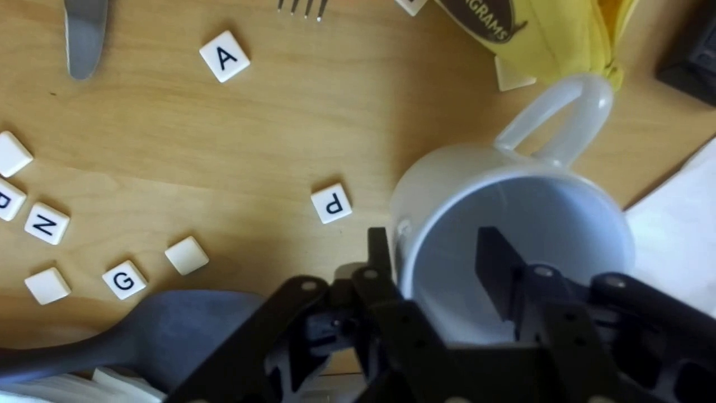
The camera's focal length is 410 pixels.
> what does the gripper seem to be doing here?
grasping a white mug
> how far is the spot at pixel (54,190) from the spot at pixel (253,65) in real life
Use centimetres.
13.3 cm
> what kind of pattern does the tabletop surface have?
woodgrain
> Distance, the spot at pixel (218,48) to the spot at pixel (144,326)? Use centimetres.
16.5 cm
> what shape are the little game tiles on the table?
square with rounded corners
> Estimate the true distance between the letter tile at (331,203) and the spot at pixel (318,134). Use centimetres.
3.9 cm
